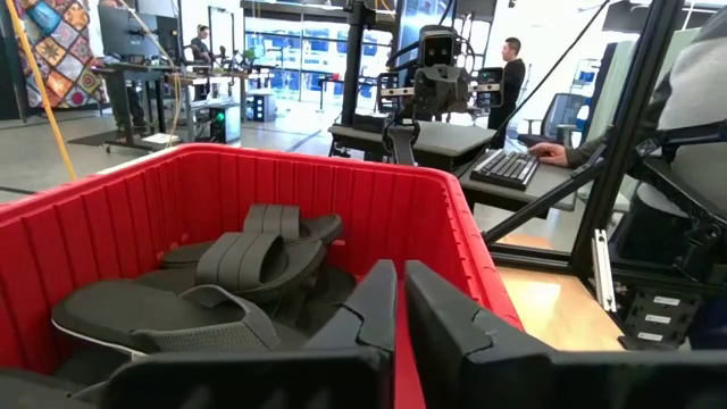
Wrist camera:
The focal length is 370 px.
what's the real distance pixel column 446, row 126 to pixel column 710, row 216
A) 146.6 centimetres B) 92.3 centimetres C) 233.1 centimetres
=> B
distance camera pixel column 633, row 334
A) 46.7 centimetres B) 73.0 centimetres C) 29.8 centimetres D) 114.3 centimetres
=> B
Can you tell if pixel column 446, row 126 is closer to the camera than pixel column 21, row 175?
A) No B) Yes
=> B
